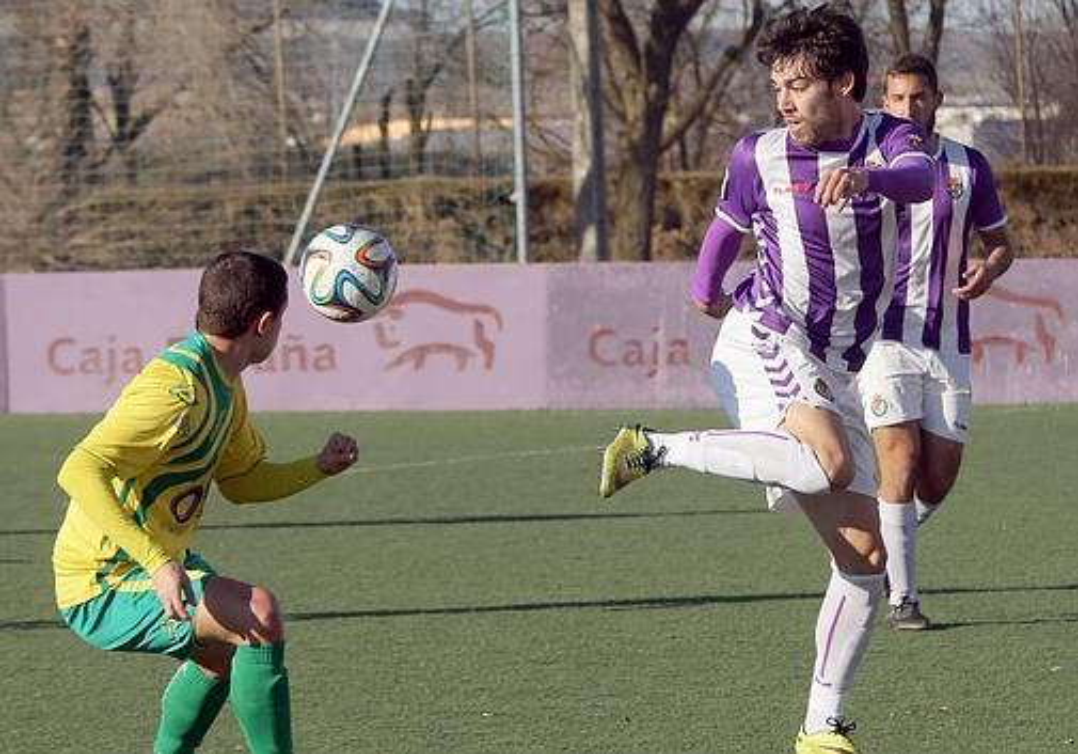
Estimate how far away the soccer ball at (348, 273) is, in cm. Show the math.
Endpoints: (348, 224), (348, 323)
Real size ~ 26.6 cm
Size in the image = 323 - 224 = 99 px
Focal length ~ 5070 px
Distance from the camera = focal length * real size / size in the image = 5070 * 26.6 / 99 = 1362.2 cm
